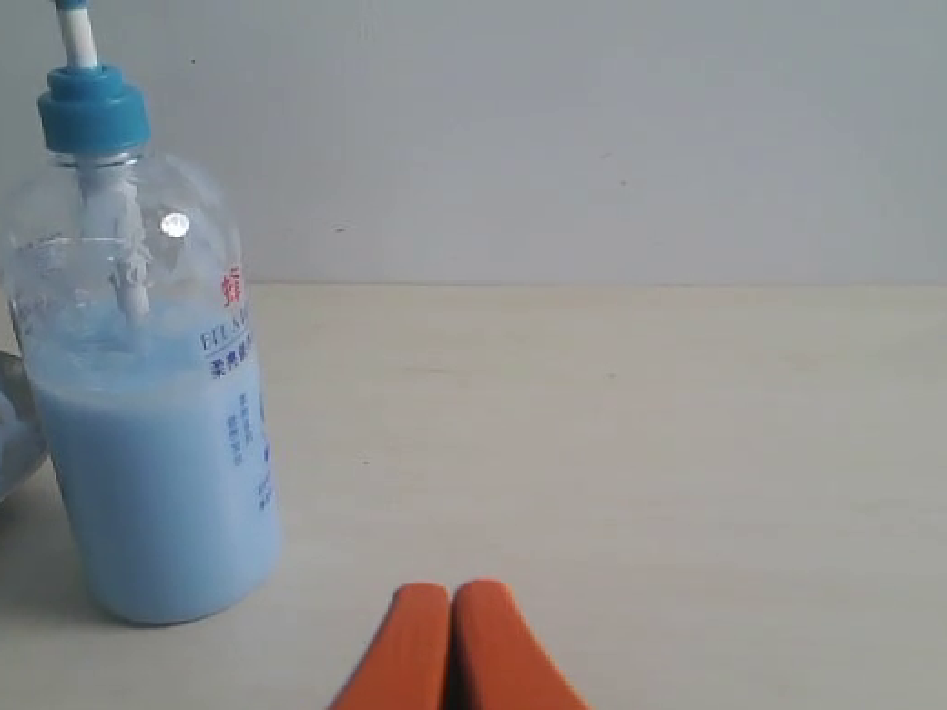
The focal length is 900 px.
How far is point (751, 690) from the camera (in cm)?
35.0
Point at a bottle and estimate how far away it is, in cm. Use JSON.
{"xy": [121, 272], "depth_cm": 31.4}
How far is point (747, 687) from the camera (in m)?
0.352
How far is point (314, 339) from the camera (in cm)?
61.5
